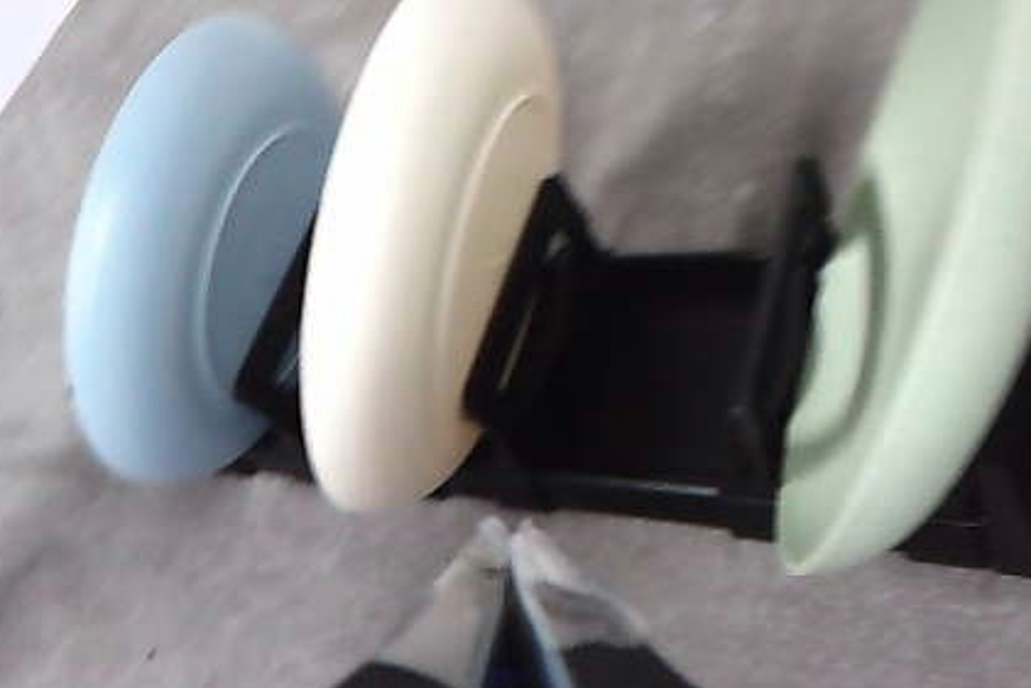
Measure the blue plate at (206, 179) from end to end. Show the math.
True size: about 18.4 cm
Endpoints: (134, 479), (244, 17)
Size in pixels = sqrt((244 - 134)^2 + (479 - 17)^2) = 475 px
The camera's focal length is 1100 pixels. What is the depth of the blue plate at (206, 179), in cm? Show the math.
Depth = focal length * true size / size in pixels = 1100 * 18.4 / 475 = 42.6 cm
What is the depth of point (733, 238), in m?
0.464
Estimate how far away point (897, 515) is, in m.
0.248
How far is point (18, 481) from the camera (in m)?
0.623
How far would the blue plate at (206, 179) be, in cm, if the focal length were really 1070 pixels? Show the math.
Depth = focal length * true size / size in pixels = 1070 * 18.4 / 475 = 41.4 cm
